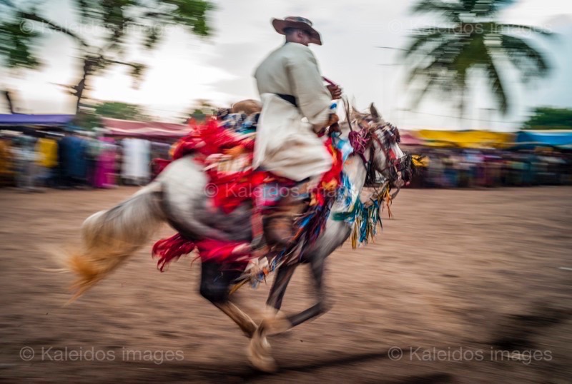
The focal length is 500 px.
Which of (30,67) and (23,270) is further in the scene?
(30,67)

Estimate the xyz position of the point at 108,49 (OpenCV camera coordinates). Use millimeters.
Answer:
(-7197, -5778, 20359)

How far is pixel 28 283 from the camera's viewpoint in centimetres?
536

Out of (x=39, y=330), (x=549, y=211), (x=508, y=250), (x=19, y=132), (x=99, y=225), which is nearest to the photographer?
(x=99, y=225)

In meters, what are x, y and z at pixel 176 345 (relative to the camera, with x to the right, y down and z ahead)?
(-0.87, 1.22, 3.98)

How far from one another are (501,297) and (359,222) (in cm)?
224

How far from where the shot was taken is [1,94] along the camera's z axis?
19312 mm

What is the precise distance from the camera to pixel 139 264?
6.53 m

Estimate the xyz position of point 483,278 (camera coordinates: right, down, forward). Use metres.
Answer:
(2.38, 1.04, 6.06)

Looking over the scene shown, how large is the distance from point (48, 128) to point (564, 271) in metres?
14.4

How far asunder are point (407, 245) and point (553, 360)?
4.30 meters

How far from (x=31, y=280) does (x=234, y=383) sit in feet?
10.6

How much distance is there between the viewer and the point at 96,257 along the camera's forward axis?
3.34m

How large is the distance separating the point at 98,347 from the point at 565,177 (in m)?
23.1

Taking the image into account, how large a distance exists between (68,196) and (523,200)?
12748 millimetres

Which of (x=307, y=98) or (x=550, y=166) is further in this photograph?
(x=550, y=166)

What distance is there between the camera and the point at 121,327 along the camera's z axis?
429 centimetres

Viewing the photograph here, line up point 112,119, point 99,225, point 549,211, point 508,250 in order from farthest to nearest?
point 112,119
point 549,211
point 508,250
point 99,225

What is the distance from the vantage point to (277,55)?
369 centimetres

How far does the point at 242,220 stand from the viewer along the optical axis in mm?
3369

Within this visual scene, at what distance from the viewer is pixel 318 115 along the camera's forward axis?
12.0ft

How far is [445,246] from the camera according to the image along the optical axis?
7922 millimetres

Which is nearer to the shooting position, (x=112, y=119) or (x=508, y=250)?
(x=508, y=250)
